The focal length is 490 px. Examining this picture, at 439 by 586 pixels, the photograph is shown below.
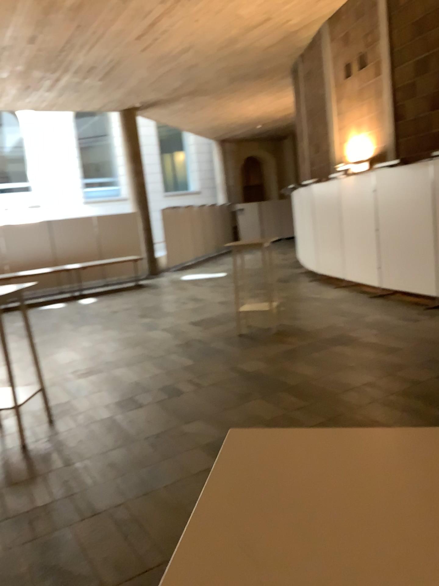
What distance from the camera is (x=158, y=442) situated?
357cm

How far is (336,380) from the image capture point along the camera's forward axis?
4.27 meters

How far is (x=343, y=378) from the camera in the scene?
4305 millimetres

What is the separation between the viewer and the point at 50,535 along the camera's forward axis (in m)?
2.57

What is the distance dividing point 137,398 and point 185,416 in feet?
2.10

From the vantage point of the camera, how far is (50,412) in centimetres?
423

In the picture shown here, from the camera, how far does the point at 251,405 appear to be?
401cm

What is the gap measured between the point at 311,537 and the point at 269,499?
0.32ft

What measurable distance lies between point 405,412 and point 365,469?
10.2ft

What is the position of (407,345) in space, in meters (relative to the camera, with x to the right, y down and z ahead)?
(1.87, 0.59, 4.88)

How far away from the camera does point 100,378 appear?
4.95 m

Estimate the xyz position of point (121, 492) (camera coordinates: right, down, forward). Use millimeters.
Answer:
(-580, 1225, 2932)

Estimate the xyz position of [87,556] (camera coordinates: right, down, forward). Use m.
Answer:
(-0.64, 1.30, 2.38)

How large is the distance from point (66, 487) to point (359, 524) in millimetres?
2852

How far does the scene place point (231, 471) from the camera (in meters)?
0.75

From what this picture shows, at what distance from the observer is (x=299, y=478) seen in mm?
719
